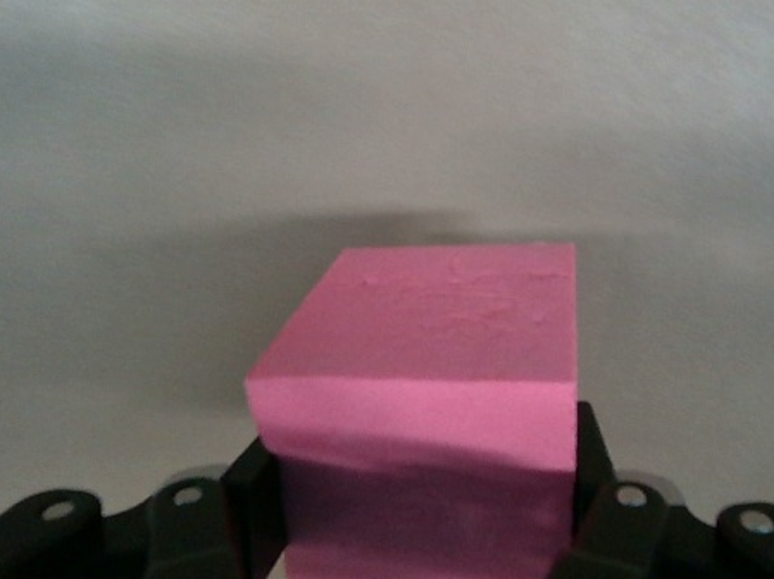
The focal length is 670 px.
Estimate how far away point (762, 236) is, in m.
0.234
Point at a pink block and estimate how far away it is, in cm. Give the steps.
Pixel: (414, 392)
Edges: (257, 425), (574, 425)
Size in the image = 574 - 257 = 317 px
Physical size ≈ 5.8 cm
Depth = focal length × physical size / size in the image = 670 × 5.8 / 317 = 12.3 cm
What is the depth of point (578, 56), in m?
0.216
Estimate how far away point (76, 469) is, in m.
0.232
